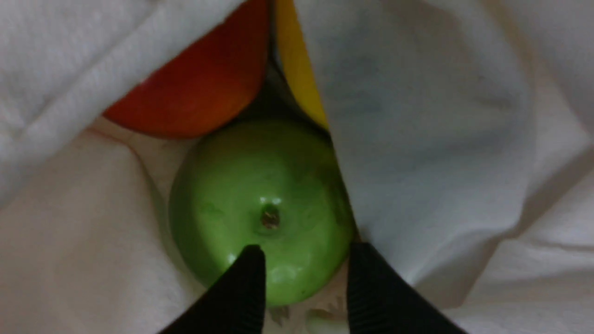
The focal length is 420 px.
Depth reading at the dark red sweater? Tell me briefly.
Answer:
There isn't a dark red sweater in this view.
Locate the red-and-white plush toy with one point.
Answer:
This image doesn't seem to have a red-and-white plush toy in it.
